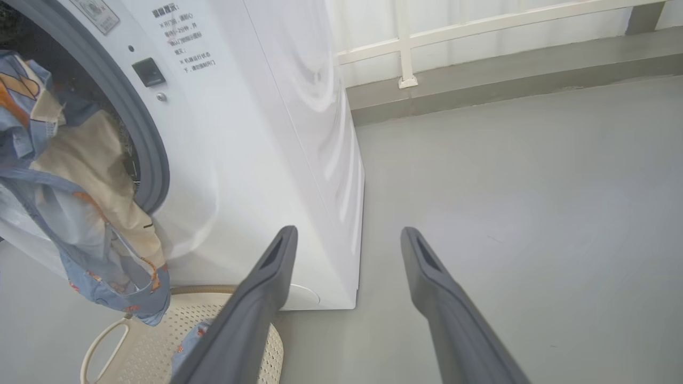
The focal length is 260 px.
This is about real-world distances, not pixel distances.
Pixel (478,282) and pixel (197,56) are 517 mm apart.
The real-world distance between pixel (589,159) and pixel (201,169) is approximately 821 mm.
The camera is separated from pixel (478,282) by 459 mm.
The depth of pixel (589,159) is 601 mm.
Looking through the camera, pixel (197,56) is about 191 mm away.
